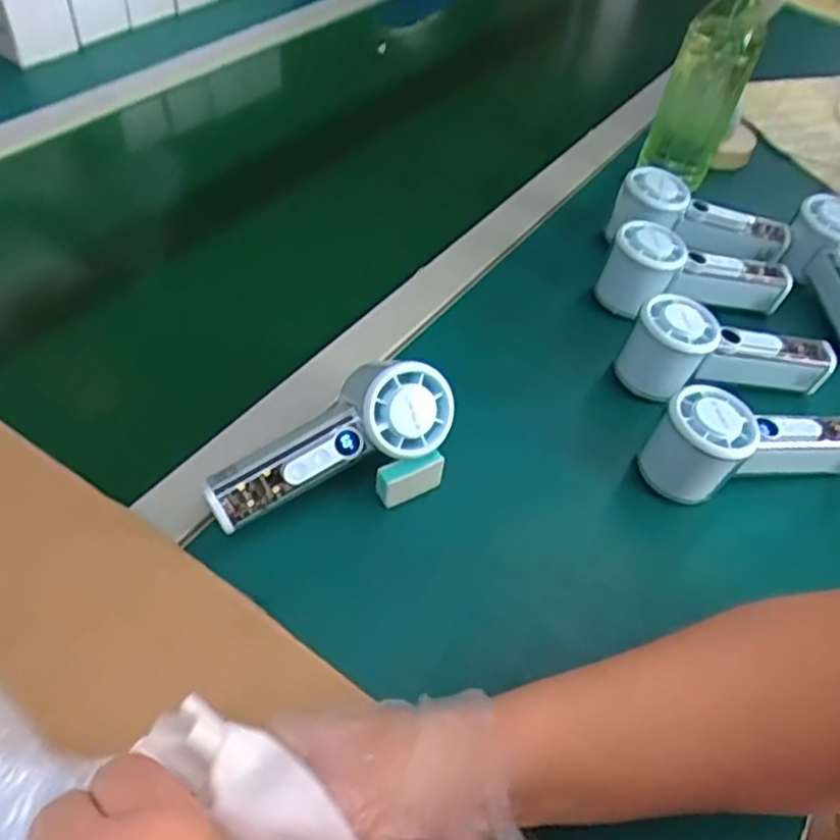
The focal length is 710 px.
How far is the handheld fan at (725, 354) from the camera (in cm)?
51.9
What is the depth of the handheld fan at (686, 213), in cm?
62.8
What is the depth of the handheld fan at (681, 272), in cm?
57.8
